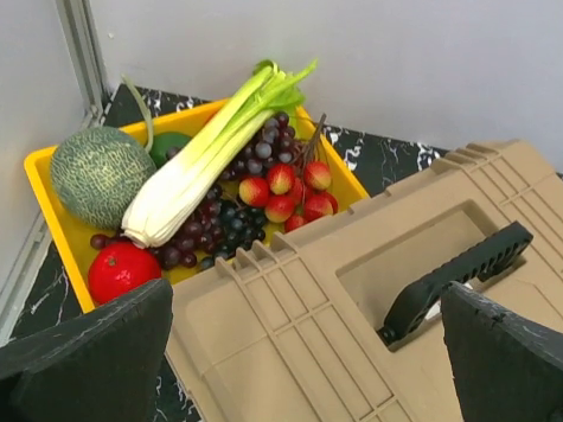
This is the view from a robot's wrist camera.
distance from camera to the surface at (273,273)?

~14.3 in

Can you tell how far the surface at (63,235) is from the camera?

~21.0 in

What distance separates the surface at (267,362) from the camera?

~12.8 in

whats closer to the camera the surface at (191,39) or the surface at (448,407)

The surface at (448,407)

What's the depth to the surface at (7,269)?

~22.8 in

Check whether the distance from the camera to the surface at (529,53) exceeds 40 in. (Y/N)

N

